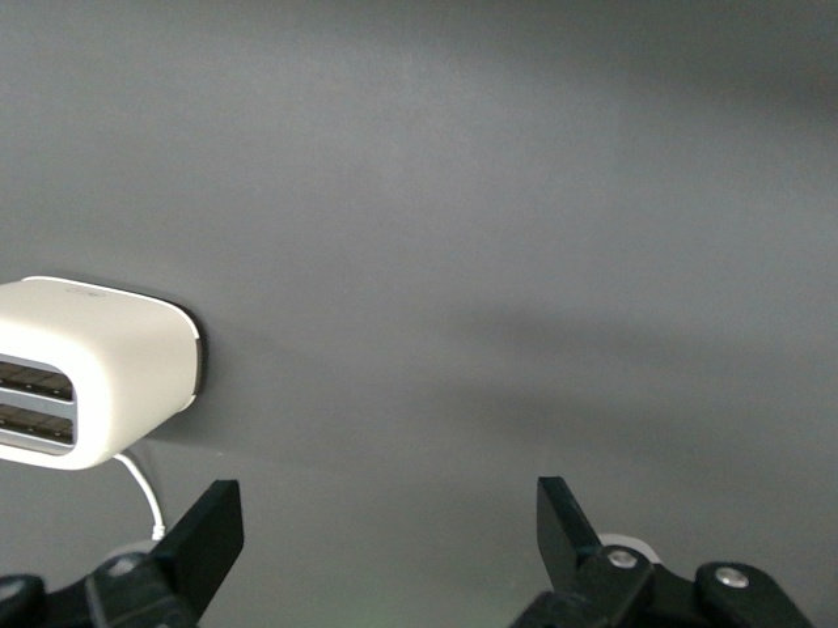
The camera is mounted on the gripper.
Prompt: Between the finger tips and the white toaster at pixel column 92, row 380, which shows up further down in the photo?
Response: the finger tips

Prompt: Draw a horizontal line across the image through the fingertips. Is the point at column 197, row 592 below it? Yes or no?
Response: yes

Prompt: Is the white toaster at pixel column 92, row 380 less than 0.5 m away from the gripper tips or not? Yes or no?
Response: yes

